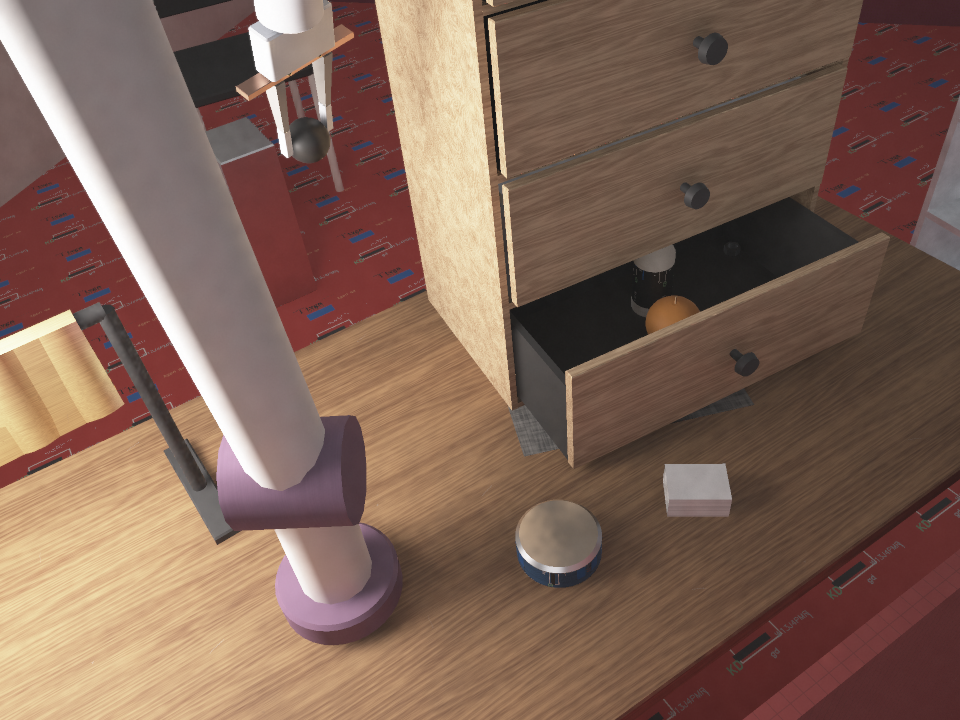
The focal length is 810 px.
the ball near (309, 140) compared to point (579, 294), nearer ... The ball near (309, 140)
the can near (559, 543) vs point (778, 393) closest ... The can near (559, 543)
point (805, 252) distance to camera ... 100.6 cm
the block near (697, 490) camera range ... 82.1 cm
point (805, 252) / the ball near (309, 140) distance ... 62.0 cm
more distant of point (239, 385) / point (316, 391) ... Point (316, 391)
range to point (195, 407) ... 101.5 cm
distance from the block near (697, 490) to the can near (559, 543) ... 15.5 cm
